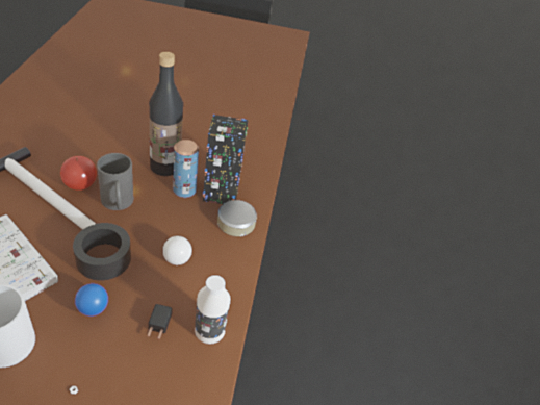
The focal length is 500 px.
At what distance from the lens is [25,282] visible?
2.992ft

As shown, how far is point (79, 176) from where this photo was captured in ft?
3.55

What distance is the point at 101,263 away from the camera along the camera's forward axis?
936mm

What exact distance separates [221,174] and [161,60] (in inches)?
10.61

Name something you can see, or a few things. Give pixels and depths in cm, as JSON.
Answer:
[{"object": "can", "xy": [185, 168], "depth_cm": 109.5}, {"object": "bottle", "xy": [211, 310], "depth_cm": 84.0}, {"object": "box", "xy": [224, 158], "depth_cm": 107.1}]

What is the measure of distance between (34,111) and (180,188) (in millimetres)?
501

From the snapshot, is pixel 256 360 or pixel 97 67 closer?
pixel 97 67

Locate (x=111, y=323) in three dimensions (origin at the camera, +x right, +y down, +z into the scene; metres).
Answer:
(-0.288, 0.219, 0.906)

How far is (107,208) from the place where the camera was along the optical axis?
43.34 inches

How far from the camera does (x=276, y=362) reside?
1.68 metres

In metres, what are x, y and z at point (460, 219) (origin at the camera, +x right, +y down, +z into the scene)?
(0.852, 0.073, 2.333)

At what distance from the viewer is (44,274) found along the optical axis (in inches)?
36.66

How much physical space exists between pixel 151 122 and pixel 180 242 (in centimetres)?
29.6

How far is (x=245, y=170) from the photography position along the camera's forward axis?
1.26 m

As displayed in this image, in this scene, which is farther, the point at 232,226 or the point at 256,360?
the point at 256,360

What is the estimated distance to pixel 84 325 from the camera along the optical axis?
0.89m

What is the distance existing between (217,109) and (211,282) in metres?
0.73

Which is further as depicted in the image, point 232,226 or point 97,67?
point 97,67
